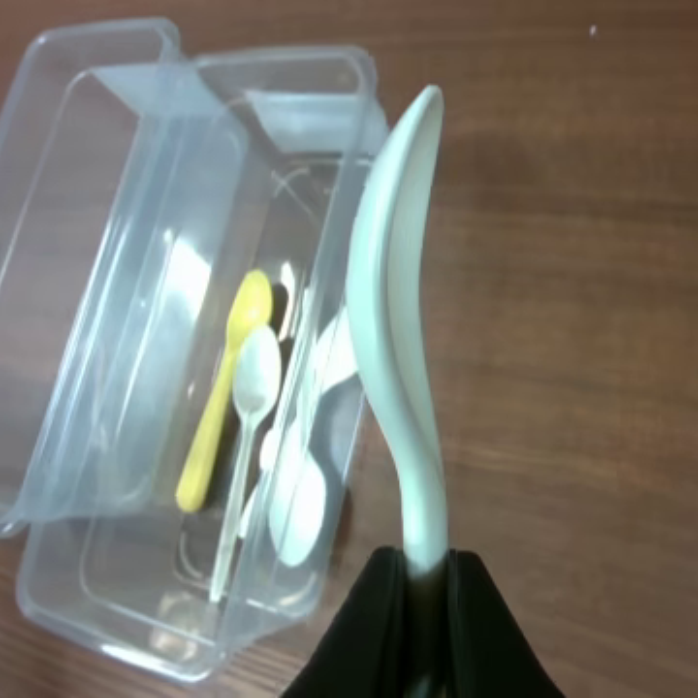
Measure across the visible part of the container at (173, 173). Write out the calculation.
Real size ≈ 31.9 cm
Edge pixels: (73, 638), (208, 57)
Size in the image = √((208 - 73)² + (638 - 57)²) = 596 px
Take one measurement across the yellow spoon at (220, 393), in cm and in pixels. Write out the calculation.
Real size ≈ 15.8 cm
Edge pixels: (180, 507), (264, 274)
Size in the image = √((264 - 180)² + (507 - 274)²) = 248 px
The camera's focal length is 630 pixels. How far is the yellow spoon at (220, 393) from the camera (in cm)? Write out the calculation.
Depth = focal length × real size / size in the image = 630 × 15.8 / 248 = 40.1 cm
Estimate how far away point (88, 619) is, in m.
0.313
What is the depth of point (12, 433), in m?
0.470
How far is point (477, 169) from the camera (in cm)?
39.8
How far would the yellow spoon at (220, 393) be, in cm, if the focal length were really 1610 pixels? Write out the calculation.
Depth = focal length × real size / size in the image = 1610 × 15.8 / 248 = 102.6 cm
